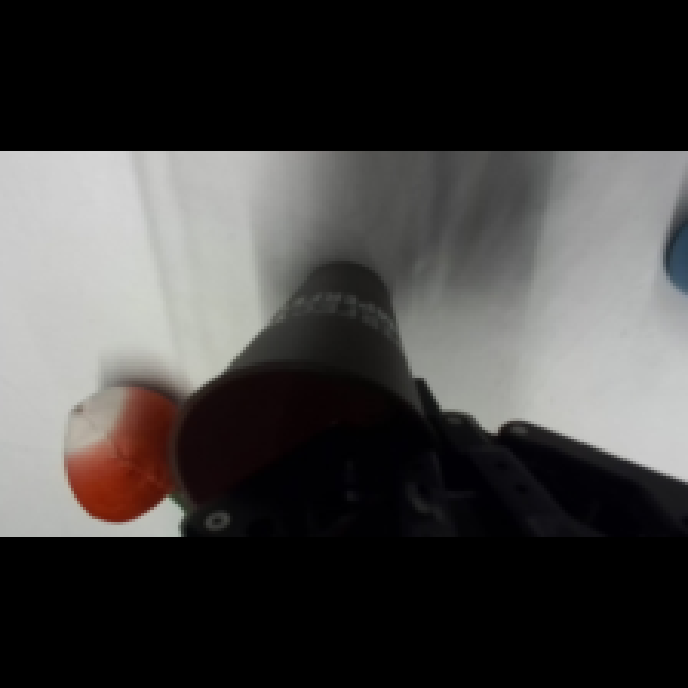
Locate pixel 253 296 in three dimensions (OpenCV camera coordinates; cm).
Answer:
(-5.8, -3.3, 23.6)

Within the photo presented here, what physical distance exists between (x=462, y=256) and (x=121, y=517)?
25.8cm

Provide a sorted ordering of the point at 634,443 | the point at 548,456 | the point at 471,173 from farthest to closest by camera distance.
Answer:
the point at 634,443 → the point at 471,173 → the point at 548,456

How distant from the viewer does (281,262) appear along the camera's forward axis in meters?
0.226

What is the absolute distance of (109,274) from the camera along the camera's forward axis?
238 mm

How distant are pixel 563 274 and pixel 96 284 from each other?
0.950 feet

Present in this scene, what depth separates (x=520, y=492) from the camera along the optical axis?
8.2cm

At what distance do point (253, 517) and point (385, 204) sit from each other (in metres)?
0.178

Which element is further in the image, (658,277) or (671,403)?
(671,403)

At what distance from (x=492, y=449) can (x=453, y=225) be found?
0.150 metres

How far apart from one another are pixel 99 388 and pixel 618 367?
35.7 centimetres

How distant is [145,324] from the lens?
250mm

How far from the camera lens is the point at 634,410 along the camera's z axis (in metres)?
0.247

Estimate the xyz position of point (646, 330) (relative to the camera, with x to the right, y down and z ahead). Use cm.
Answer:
(18.3, -1.1, 22.5)

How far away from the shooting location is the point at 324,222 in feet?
0.705

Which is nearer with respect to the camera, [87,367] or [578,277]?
[578,277]

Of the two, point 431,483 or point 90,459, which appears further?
point 90,459

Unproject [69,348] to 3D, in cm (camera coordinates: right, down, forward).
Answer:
(-19.5, 0.0, 26.2)

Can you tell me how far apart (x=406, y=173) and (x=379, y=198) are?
0.019 metres

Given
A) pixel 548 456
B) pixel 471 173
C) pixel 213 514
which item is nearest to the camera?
pixel 213 514

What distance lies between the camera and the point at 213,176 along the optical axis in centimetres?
21.0

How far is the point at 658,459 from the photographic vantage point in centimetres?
26.0

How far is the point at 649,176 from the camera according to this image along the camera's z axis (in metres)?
0.193
